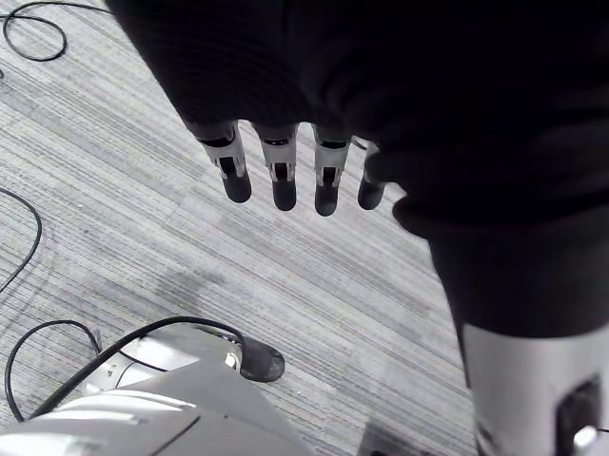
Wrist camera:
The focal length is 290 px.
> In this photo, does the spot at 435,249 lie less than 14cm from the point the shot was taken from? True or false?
true
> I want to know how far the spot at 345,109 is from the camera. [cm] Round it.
Approximately 7cm.
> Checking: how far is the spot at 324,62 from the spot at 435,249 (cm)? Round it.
I get 5cm.
